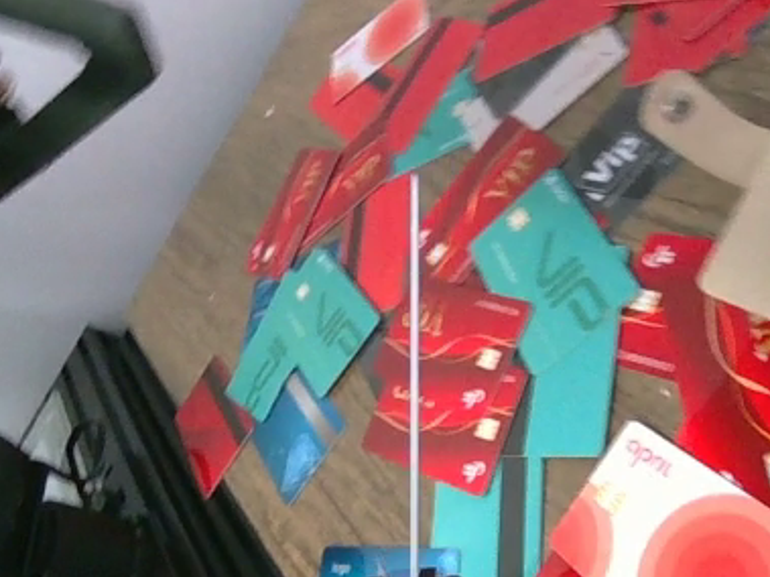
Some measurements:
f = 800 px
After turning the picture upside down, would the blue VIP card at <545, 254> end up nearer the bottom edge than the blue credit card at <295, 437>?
yes
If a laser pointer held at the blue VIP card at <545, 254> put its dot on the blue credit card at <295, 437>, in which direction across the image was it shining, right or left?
left
